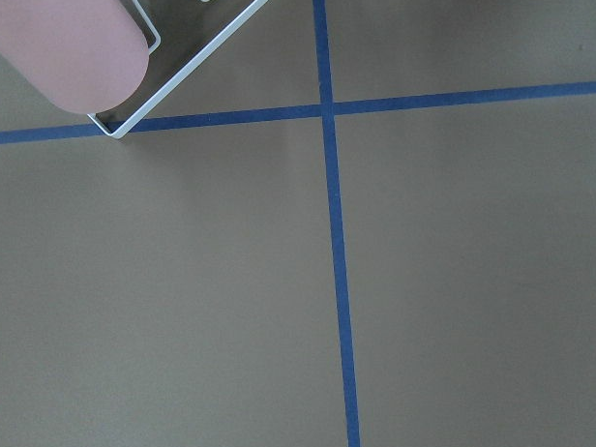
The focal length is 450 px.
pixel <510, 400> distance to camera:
36.7 cm
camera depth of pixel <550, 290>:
36.4 cm
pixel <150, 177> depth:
36.7 cm
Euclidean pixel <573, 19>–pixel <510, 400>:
31.1 cm
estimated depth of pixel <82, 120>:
36.7 cm
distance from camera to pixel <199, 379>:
37.0 cm
